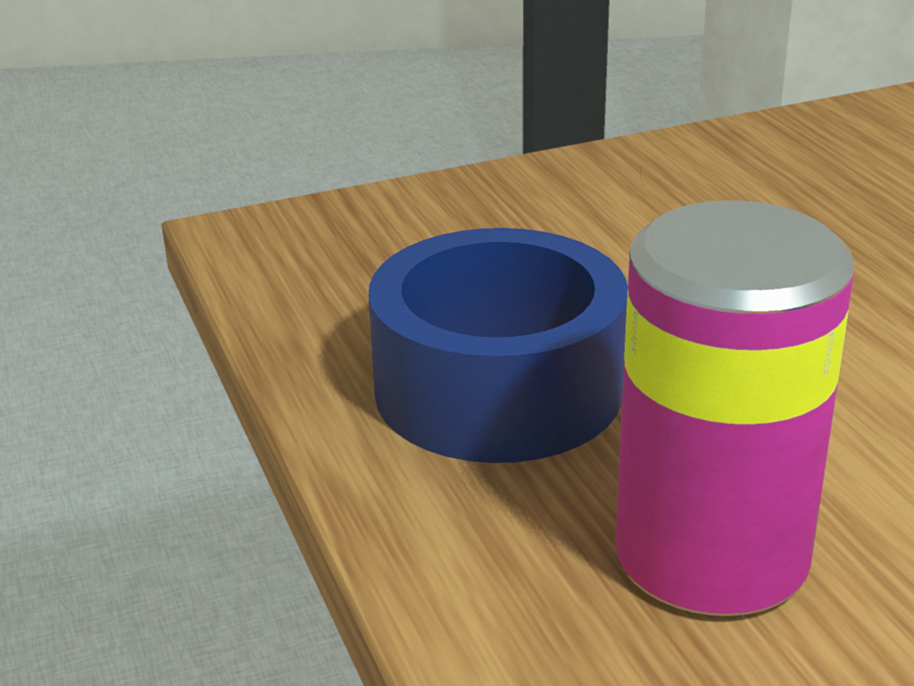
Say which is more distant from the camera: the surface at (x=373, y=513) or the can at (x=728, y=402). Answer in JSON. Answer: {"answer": "surface at (x=373, y=513)"}
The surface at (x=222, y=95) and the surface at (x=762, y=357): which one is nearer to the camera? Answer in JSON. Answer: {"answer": "surface at (x=762, y=357)"}
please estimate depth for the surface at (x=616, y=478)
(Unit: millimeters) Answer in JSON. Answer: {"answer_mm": 517}
